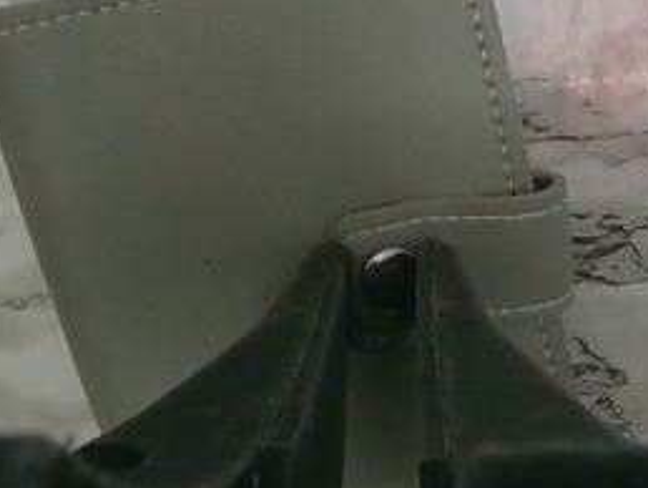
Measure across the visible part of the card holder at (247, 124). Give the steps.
Actual size ~ 7.6 cm
Edges: (39, 252), (517, 136)
Size in pixels = sqrt((517 - 39)**2 + (252 - 136)**2) = 492 px
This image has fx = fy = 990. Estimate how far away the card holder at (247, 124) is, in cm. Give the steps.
Distance = focal length * actual size / size in pixels = 990 * 7.6 / 492 = 15.3 cm
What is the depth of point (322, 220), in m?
0.151
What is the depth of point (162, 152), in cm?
14.8
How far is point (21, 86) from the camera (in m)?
0.145
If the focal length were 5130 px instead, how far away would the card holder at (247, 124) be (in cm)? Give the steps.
Distance = focal length * actual size / size in pixels = 5130 * 7.6 / 492 = 79.2 cm
